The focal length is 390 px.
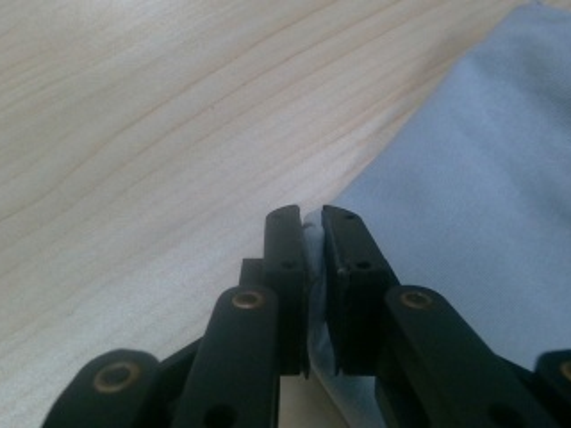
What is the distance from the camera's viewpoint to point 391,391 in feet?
0.237

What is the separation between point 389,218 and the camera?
124 millimetres

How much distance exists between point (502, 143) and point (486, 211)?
32 mm

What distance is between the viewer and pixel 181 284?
0.413ft

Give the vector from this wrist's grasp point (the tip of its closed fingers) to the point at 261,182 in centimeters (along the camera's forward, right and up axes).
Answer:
(2.7, -1.5, 1.8)

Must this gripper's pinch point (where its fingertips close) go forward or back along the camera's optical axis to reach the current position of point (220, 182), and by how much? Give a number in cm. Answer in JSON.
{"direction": "forward", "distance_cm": 2.6}

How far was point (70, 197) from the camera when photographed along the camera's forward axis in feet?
0.426

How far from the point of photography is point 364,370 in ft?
0.260

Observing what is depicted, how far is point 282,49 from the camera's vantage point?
0.160m

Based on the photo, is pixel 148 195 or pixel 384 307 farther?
pixel 148 195

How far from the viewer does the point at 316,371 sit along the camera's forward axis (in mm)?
100

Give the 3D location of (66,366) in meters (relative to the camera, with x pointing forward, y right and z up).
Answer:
(0.114, -0.066, -0.046)

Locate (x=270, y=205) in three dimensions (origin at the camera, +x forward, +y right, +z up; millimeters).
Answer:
(138, -6, 3)

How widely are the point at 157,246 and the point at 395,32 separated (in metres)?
0.133

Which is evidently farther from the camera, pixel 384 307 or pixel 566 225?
pixel 566 225

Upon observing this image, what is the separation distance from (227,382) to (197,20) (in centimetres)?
15.1

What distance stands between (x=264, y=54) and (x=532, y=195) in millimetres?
113

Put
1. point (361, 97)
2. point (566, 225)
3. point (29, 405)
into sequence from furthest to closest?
point (361, 97)
point (566, 225)
point (29, 405)

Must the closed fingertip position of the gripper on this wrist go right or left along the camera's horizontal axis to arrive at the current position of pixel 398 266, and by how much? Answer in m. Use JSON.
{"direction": "right", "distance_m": 0.027}

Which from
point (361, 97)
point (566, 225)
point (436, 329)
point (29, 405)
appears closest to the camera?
point (436, 329)

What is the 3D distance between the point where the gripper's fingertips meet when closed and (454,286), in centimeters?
4.5

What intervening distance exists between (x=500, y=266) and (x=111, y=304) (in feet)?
0.401

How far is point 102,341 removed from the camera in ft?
0.386

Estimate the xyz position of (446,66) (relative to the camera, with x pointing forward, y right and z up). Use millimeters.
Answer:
(165, 68, 62)

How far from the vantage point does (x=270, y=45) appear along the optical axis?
159 mm

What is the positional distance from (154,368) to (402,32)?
166 millimetres
